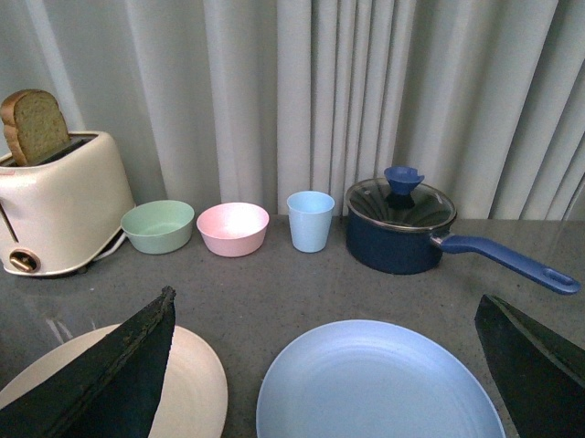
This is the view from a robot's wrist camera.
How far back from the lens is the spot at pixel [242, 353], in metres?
approx. 0.428 m
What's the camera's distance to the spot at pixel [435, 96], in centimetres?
approx. 59.7 cm
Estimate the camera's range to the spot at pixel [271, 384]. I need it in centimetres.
approx. 36.3 cm
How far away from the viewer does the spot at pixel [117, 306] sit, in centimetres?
approx. 49.4 cm
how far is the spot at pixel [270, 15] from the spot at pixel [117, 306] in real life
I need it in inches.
approx. 18.9 in
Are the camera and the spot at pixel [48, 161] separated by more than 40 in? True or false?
false
